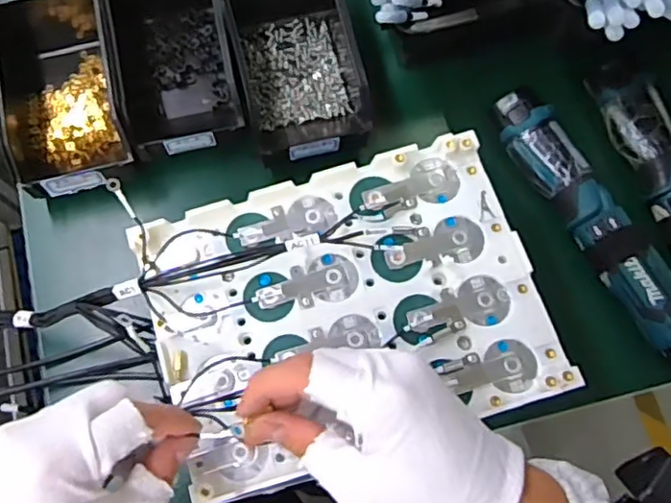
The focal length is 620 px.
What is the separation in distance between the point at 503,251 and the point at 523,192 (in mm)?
184

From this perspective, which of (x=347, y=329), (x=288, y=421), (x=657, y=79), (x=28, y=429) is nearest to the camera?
(x=28, y=429)

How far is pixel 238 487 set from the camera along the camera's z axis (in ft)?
1.14

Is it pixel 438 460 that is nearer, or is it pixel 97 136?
pixel 438 460

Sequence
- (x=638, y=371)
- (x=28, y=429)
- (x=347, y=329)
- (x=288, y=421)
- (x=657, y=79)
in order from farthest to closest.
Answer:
(x=657, y=79)
(x=638, y=371)
(x=347, y=329)
(x=288, y=421)
(x=28, y=429)

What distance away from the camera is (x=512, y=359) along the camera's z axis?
380 millimetres

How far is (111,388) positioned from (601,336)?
40.2 centimetres

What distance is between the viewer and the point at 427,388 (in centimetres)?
28.8

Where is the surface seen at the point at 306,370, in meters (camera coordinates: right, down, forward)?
(-0.014, 0.055, 0.286)

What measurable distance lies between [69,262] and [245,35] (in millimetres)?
275

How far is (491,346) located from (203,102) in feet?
1.18

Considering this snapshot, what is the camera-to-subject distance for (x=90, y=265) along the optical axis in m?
0.57

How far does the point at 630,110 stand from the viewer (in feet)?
1.85

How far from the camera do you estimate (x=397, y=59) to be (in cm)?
61.6

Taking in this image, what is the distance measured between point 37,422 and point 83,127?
382mm

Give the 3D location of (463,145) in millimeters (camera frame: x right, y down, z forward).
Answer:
(82, -69, 418)

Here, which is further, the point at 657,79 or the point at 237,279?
the point at 657,79

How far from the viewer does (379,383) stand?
27.9cm

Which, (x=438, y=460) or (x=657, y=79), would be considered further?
(x=657, y=79)

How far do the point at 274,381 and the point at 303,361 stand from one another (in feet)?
0.06

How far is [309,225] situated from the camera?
0.40m

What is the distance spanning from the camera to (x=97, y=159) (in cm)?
56.9

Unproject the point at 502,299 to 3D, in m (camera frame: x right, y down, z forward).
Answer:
(0.102, 0.030, 0.395)
